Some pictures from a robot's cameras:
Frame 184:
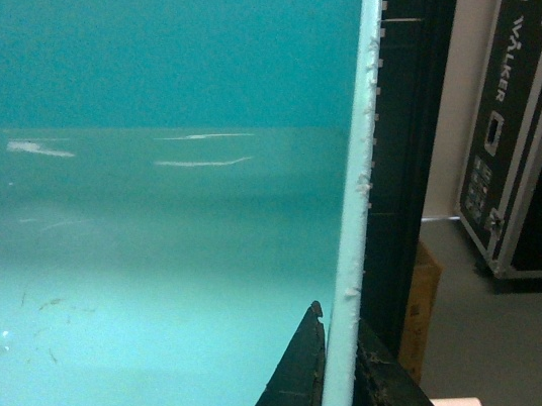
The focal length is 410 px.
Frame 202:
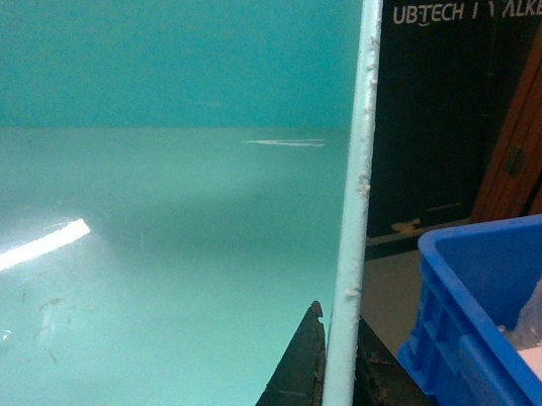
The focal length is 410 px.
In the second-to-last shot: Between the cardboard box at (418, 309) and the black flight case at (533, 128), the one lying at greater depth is the black flight case.
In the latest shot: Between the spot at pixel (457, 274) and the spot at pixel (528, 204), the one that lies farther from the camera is the spot at pixel (528, 204).
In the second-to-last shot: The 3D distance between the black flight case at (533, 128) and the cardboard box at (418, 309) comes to 30 inches.
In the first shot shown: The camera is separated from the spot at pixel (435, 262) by 34 inches.
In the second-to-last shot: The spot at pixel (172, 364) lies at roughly 6 inches from the camera.
